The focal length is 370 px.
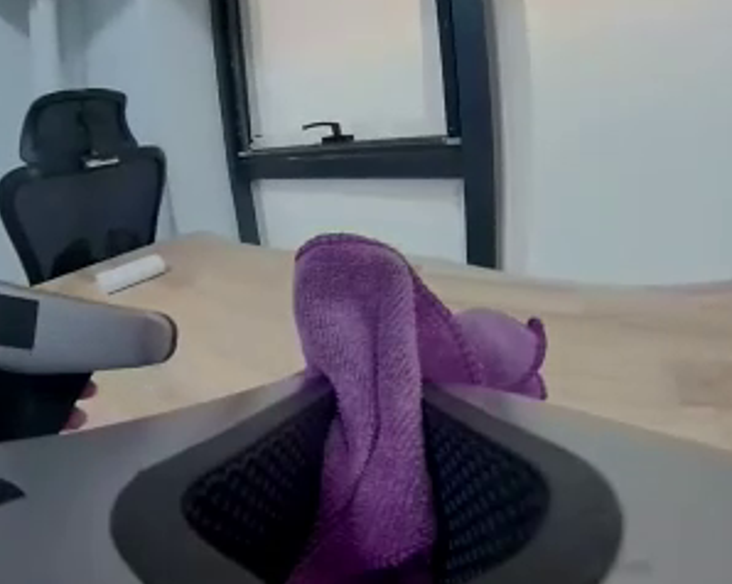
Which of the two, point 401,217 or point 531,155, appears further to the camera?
point 401,217

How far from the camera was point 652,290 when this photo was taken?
1.422 ft

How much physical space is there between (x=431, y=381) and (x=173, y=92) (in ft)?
4.117

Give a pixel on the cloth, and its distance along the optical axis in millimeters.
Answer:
(372, 396), 106 millimeters

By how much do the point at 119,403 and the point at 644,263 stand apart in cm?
100.3

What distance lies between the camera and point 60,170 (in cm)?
69.7

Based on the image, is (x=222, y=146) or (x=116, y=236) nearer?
(x=116, y=236)

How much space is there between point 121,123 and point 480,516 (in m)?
1.155

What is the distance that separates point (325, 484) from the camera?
0.108 metres

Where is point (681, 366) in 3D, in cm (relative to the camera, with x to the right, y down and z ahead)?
(30.2, 8.9, 30.2)

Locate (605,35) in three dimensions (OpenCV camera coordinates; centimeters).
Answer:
(52.2, -52.2, 57.6)

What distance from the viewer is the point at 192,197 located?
1.139 meters

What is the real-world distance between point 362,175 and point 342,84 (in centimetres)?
28.1

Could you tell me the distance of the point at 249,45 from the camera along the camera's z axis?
3.460 feet

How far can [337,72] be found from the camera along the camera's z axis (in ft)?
3.109

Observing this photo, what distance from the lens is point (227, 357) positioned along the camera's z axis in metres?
0.444

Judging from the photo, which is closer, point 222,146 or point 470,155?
point 470,155

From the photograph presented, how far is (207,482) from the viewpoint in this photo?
0.219ft
